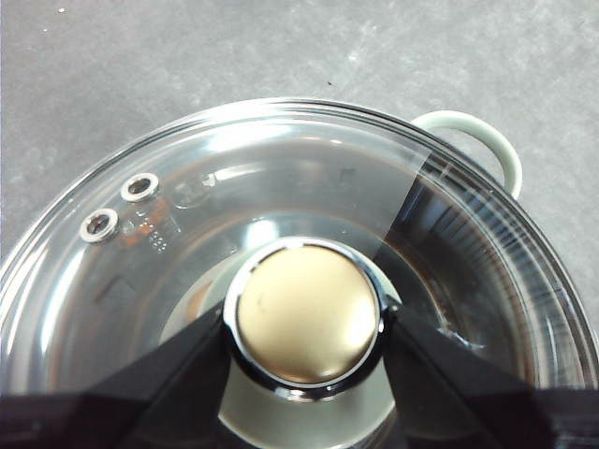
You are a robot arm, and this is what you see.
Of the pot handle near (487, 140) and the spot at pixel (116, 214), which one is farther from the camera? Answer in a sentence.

Depth comparison of the spot at pixel (116, 214) and the pot handle near (487, 140): the farther is the pot handle near (487, 140).

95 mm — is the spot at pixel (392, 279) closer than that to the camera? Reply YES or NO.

NO

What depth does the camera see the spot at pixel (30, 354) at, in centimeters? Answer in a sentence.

From the lens, the spot at pixel (30, 354) is about 16.3 cm away.

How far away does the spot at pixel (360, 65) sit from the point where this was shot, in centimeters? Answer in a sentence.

The spot at pixel (360, 65) sits 40.7 cm from the camera.

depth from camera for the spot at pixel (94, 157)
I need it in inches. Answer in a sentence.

The range from the camera to the spot at pixel (94, 157) is 14.0 in.

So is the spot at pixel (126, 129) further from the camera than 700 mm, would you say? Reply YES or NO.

NO

